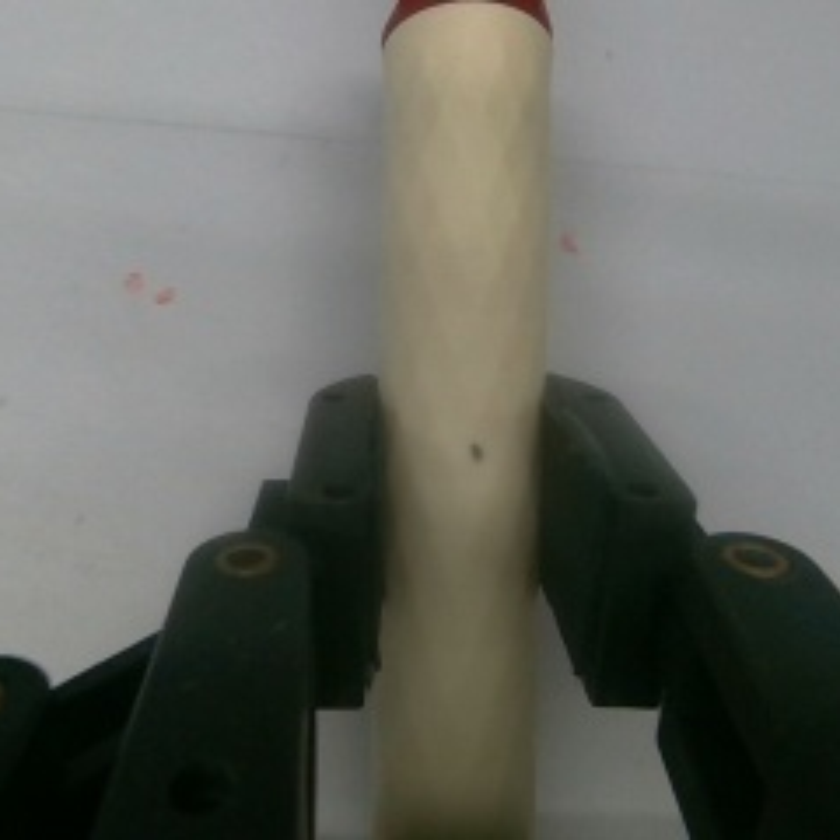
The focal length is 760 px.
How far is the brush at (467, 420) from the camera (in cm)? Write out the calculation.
Real size: about 1.8 cm
Endpoints: (386, 419), (536, 421)
Size in the image = sqrt((536 - 386)^2 + (421 - 419)^2) = 150 px
Distance from the camera = focal length * real size / size in the image = 760 * 1.8 / 150 = 9.1 cm
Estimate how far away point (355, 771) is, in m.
0.095
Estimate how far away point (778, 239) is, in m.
0.138
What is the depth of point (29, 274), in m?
0.134
